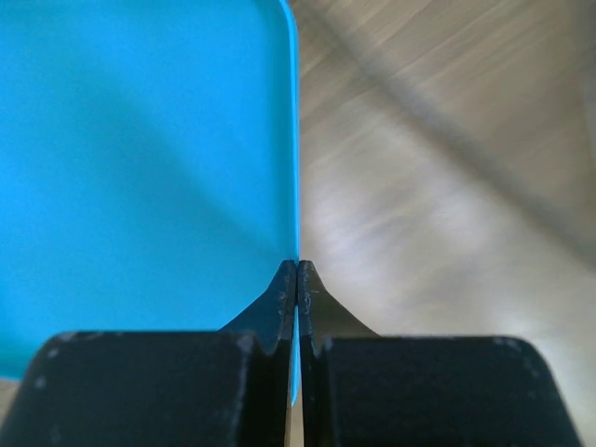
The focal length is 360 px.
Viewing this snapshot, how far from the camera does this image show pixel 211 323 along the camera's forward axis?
0.205 m

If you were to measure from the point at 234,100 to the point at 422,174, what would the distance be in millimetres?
109

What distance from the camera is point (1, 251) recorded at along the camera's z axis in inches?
7.64

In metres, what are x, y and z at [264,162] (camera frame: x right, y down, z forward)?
(-0.018, -0.032, 0.184)

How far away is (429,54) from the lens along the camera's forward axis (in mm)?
188

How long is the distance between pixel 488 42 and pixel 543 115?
53 mm

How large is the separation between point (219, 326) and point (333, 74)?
0.150 meters

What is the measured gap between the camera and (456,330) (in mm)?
234

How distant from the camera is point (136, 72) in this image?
17.0cm

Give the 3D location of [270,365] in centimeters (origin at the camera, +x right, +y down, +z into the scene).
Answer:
(-0.4, 1.7, 4.4)

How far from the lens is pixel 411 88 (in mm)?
191

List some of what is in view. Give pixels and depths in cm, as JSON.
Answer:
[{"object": "lid", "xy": [140, 168], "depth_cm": 18.3}]

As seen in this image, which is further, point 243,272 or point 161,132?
point 243,272

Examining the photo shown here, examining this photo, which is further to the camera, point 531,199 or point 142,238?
point 531,199

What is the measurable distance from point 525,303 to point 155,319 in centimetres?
22.9

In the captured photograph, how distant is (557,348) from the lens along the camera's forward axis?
0.245m

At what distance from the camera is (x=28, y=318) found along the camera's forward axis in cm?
20.4
